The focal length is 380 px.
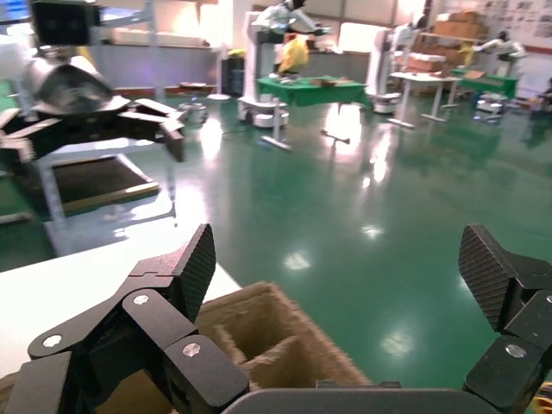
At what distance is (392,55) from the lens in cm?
603.1

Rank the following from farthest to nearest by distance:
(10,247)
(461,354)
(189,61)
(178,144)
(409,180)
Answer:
1. (189,61)
2. (409,180)
3. (10,247)
4. (461,354)
5. (178,144)

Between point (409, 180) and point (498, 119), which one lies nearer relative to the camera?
point (409, 180)

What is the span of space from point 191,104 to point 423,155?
3121 mm

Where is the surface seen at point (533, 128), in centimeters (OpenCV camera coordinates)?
(415.7, -126.7, 567.7)

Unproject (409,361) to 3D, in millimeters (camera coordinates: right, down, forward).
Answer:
(605, 703, 1641)

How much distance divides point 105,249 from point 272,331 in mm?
727

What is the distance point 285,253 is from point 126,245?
136.3cm

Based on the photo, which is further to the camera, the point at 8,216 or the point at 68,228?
the point at 8,216

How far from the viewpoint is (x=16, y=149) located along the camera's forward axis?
12.02 inches

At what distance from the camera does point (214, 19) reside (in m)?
5.719

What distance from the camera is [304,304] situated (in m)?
1.970

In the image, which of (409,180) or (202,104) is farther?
(202,104)

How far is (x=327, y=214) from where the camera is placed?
2859mm

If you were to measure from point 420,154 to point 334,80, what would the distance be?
130.5cm

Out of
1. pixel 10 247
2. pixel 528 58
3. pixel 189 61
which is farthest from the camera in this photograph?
pixel 528 58

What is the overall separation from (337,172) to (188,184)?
1396 millimetres

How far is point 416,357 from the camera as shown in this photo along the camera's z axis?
1.666 meters

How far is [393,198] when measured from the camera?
3157 millimetres

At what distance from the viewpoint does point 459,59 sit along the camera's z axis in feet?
23.886

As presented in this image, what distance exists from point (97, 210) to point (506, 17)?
8.171m

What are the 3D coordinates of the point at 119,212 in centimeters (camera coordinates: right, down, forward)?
(-72.8, 2.7, 183.8)

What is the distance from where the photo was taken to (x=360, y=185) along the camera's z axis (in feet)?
11.073
